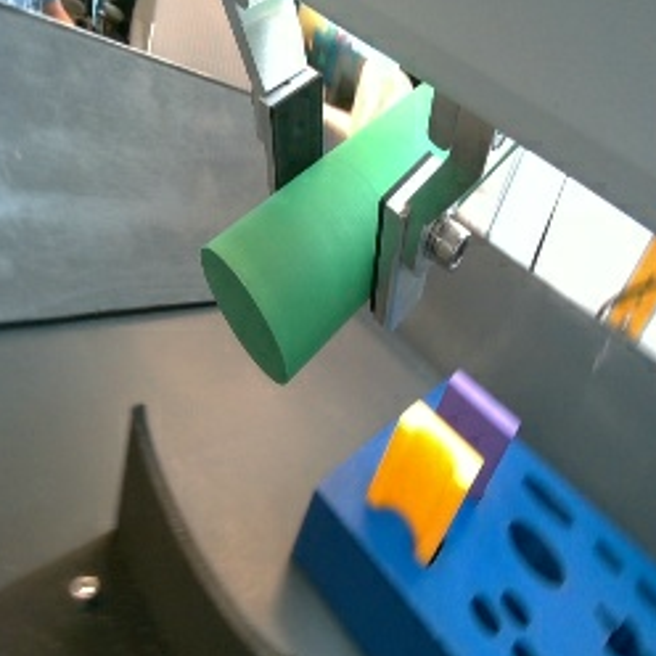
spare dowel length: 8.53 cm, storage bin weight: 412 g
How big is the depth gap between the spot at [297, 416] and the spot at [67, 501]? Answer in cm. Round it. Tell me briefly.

Roughly 14cm.

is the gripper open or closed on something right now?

it's closed around a green cylinder.

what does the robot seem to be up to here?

putting shaped pieces into matching holes

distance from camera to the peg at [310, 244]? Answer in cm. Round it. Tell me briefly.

12cm, roughly.

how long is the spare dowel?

8.53 cm

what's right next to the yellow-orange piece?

a purple piece

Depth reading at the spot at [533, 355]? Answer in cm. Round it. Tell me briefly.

50cm.

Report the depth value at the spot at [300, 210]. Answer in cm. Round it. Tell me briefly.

Depth: 12cm.

